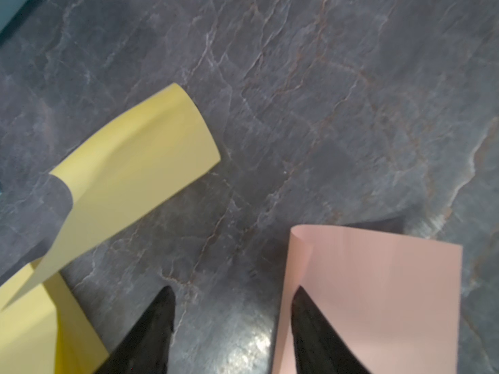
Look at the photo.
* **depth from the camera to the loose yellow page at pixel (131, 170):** 4.4 inches.
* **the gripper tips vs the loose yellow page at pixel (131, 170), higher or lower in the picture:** Lower.
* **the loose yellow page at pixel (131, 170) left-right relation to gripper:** Left.
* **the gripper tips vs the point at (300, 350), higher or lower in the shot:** Higher.
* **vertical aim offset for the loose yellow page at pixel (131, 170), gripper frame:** Up by 1.5 inches.
